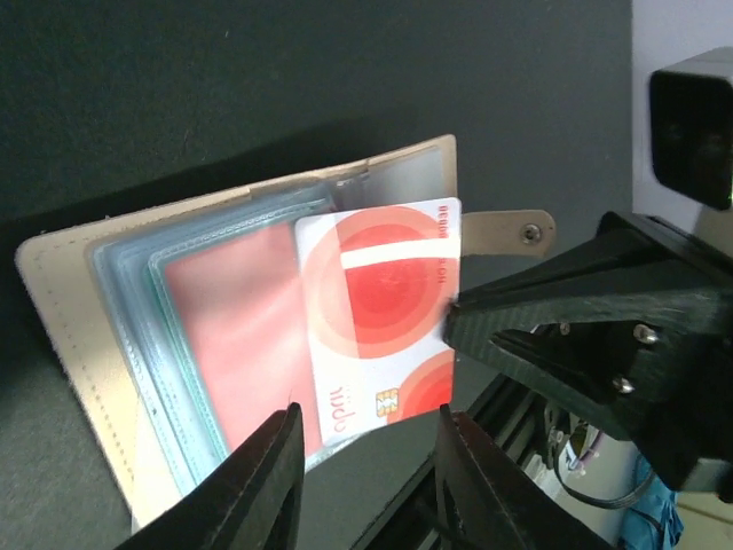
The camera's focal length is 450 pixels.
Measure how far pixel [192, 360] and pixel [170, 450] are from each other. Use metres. My estimate is 0.026 m.
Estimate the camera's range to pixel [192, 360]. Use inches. The depth is 4.9 in.
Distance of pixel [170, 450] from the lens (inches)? It's 4.9 in away.
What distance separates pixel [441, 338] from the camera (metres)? Estimated at 0.165 m.
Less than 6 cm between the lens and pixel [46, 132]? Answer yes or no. No.
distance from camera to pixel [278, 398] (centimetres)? The camera is 14.5 cm from pixel [278, 398].
